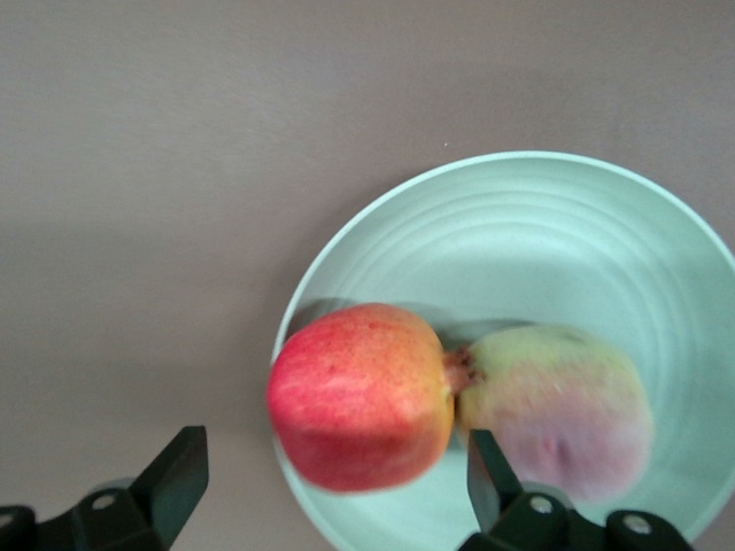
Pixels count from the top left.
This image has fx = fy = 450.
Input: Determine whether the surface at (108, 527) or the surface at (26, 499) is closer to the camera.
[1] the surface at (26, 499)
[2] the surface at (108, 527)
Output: 2
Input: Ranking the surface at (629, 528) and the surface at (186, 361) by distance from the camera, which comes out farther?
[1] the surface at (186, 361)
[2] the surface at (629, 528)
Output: 1
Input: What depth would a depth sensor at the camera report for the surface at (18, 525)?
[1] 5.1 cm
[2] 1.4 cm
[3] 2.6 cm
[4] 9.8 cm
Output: 4
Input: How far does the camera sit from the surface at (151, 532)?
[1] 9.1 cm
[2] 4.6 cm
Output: 1
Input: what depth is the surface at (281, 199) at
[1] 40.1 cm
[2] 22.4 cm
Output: 2
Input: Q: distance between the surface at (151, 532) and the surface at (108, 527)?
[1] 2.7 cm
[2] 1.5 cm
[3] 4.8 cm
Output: 2
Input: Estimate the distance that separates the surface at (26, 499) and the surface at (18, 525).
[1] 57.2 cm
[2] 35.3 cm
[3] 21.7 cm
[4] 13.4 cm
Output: 3
